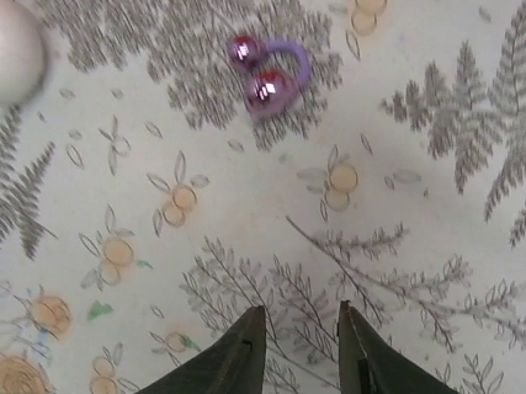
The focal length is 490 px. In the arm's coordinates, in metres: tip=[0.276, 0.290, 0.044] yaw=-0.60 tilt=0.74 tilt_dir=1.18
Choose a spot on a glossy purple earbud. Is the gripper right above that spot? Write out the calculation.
Glossy purple earbud: at (271, 89)
Spot straight below the gripper: (319, 293)
Gap right in the picture ≈ -0.014 m
Gap up in the picture ≈ 0.072 m
Picture right, in the arm's axes = (cos(yaw), sin(yaw)) = (cos(-0.60), sin(-0.60)) = (0.825, -0.565)
Picture up, in the arm's axes = (-sin(yaw), cos(yaw)) = (0.565, 0.825)
Move = gap right * picture right + gap up * picture up = -0.014 * (0.825, -0.565) + 0.072 * (0.565, 0.825) = (0.029, 0.067) m
Goal = tip + move = (0.276, 0.290) + (0.029, 0.067) = (0.305, 0.357) m
Length of the move = sqrt(0.029^2 + 0.067^2) = 0.073 m
Lined up (within 0.02 m)? 0.073 >= 0.02, so no
